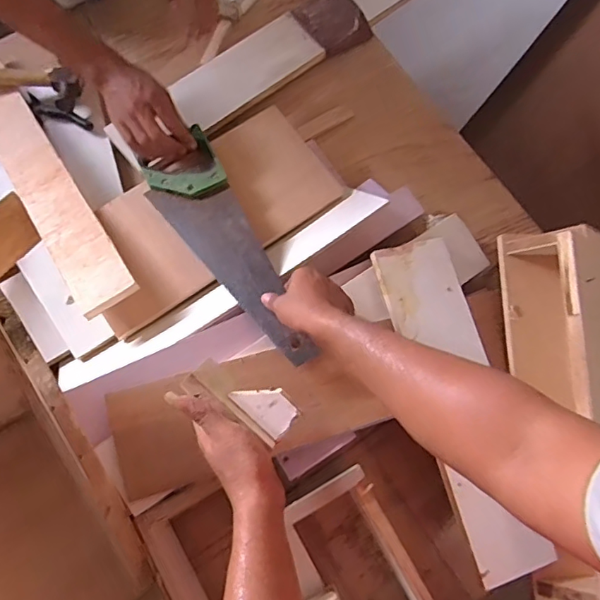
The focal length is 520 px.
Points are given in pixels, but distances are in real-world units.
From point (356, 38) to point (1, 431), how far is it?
32.85 inches

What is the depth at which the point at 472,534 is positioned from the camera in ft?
2.063

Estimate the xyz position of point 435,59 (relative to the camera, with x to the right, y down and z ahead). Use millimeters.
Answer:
(398, -703, 1529)

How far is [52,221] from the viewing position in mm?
763

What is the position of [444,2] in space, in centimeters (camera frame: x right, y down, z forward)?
(40.1, -82.6, 145.4)

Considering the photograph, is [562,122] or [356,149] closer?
[356,149]

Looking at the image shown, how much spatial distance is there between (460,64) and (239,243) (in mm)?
1094

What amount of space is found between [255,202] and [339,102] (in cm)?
23.0

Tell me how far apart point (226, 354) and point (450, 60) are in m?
1.238

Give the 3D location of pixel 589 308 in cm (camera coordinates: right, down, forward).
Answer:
(35.1, 1.0, 62.5)

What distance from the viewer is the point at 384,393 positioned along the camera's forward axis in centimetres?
50.7

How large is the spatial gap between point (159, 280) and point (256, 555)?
1.409 ft

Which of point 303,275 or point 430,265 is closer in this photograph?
point 303,275

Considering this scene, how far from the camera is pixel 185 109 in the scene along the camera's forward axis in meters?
0.900

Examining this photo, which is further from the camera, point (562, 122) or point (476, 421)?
point (562, 122)

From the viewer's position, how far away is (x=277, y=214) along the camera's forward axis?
2.617 ft

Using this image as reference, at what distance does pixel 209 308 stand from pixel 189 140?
10.34 inches

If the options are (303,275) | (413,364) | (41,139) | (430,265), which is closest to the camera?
(413,364)

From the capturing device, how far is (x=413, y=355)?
1.628 ft

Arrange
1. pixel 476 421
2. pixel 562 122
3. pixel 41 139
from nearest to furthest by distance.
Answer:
pixel 476 421 → pixel 41 139 → pixel 562 122

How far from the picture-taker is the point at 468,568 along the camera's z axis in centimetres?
65.8

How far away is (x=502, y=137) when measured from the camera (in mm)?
1459

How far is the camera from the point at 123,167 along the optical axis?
878mm
